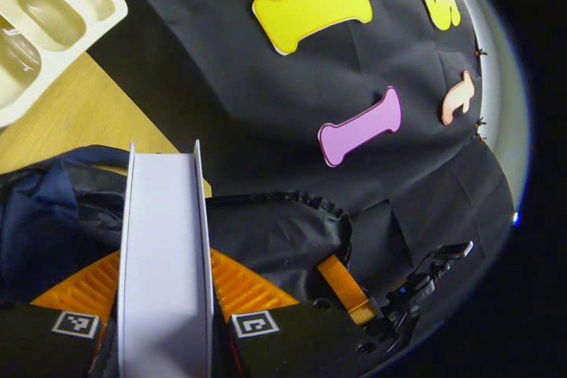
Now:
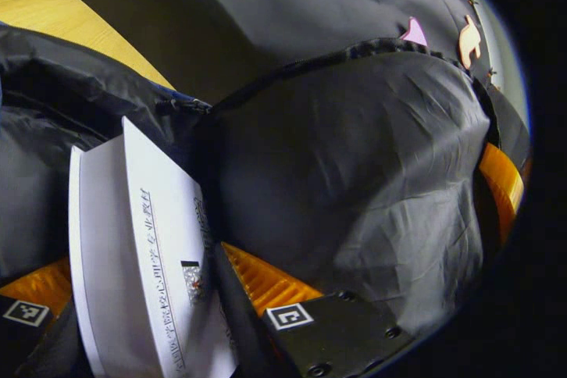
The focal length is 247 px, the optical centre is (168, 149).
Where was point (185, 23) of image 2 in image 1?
[181, 97]
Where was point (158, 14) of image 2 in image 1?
[160, 88]
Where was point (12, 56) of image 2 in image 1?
[80, 189]
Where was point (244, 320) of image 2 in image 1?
on the gripper
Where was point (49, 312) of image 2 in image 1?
on the gripper
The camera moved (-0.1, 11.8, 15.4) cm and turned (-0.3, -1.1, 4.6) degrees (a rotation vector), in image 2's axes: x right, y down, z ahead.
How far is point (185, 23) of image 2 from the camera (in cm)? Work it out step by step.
Same point in image 1: (181, 97)
Lens distortion: too large to triangulate
Estimated depth ~ 39.1 cm
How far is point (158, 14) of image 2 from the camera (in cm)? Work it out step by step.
Same point in image 1: (160, 88)
Lens distortion: too large to triangulate
Estimated depth ~ 38.2 cm
